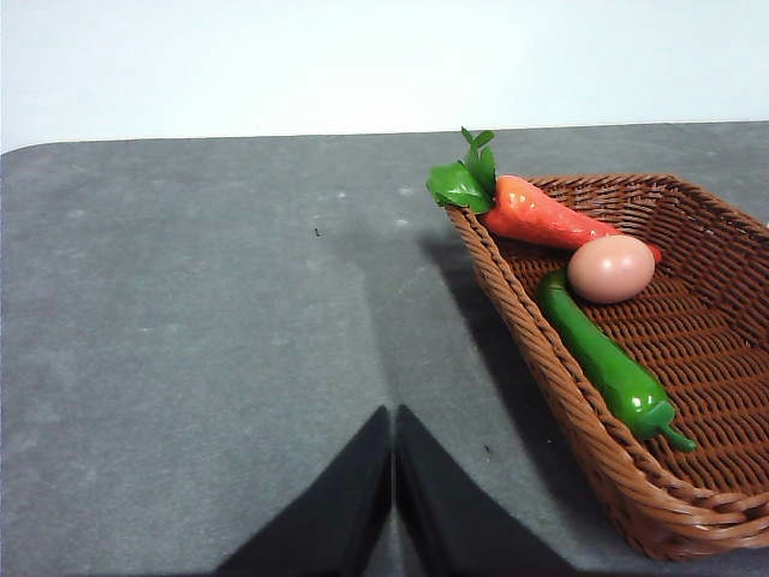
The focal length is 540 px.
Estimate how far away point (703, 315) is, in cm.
36.2
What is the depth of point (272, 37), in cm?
64.5
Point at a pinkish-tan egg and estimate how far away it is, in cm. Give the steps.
Location: (612, 268)
Edge pixels: (611, 236), (611, 303)
Span in the image = 303 - 236 = 67 px
True span ≈ 4.4 cm
Depth = focal length · true span / span in the image = 540 · 4.4 / 67 = 35.5 cm
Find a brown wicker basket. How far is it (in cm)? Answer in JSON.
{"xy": [673, 349], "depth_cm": 33.0}
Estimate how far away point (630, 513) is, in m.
0.204
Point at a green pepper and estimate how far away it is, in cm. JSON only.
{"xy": [607, 362], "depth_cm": 27.4}
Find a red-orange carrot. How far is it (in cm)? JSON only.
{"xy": [547, 216], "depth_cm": 37.3}
